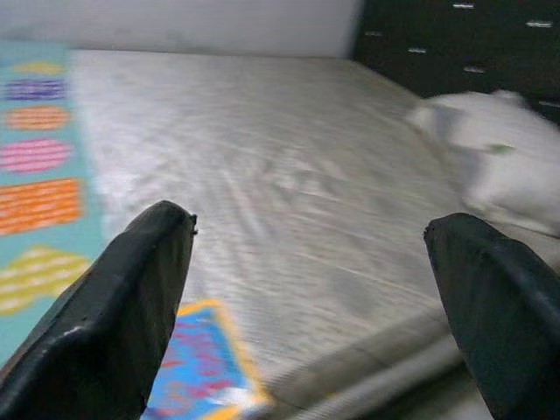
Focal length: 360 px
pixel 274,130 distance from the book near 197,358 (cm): 68.2
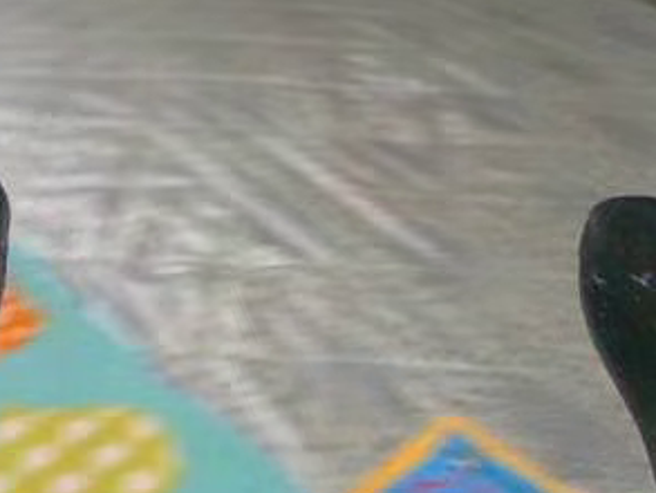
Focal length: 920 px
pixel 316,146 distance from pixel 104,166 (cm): 19.5
